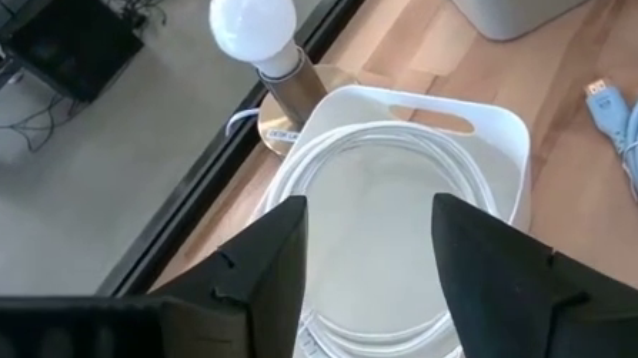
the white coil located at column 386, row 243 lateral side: right
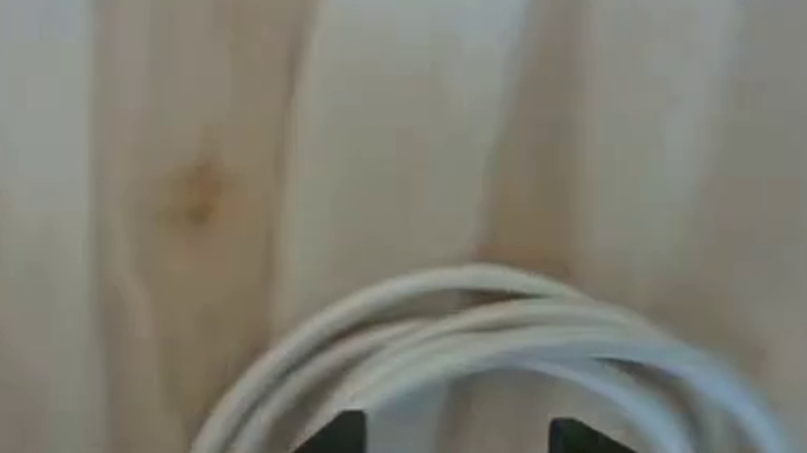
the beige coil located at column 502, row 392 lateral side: right
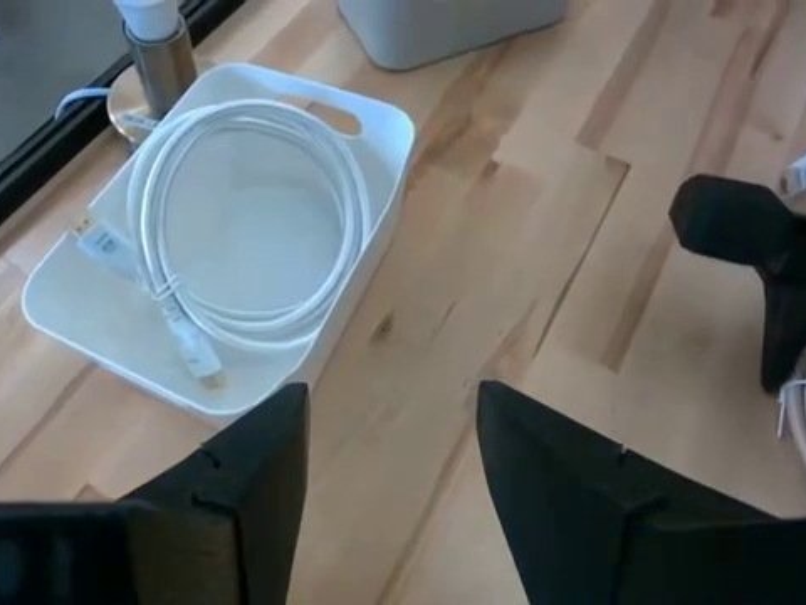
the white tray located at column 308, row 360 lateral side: left
